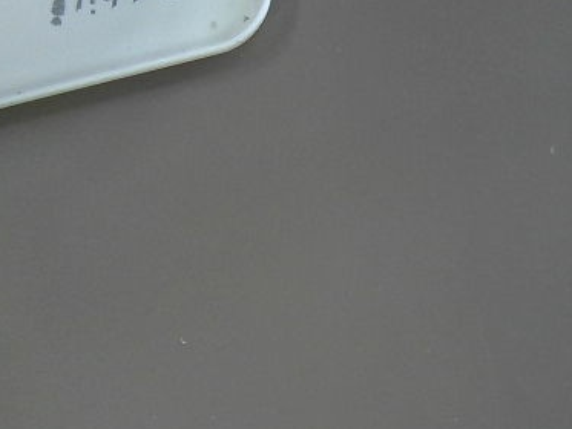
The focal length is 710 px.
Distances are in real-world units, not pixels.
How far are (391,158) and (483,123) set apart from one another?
49 mm

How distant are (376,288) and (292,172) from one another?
7.3 centimetres

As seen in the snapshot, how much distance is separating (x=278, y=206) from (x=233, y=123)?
0.05 meters

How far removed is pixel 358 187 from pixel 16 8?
19.5 cm

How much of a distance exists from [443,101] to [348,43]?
5.6 cm

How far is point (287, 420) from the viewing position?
360 millimetres

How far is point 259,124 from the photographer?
37.0 centimetres

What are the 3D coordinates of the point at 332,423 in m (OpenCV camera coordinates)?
(0.023, 0.107, 0.357)

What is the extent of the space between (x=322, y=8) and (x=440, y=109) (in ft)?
0.26

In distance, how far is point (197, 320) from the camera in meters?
0.37

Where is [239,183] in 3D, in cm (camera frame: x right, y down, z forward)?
(-2.3, -1.6, 37.0)

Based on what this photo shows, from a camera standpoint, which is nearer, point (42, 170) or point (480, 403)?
point (480, 403)

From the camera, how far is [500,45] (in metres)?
0.35

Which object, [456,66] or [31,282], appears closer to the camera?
[456,66]

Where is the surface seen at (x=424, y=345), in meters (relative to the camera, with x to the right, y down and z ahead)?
(0.069, 0.066, 0.352)

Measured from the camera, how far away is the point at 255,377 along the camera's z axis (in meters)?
0.36

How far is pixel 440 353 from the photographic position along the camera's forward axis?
0.35 meters

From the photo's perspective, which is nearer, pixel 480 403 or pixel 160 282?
pixel 480 403

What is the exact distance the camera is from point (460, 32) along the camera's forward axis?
358 mm

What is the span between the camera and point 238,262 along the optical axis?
1.206 feet

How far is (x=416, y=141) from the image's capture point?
0.36 meters
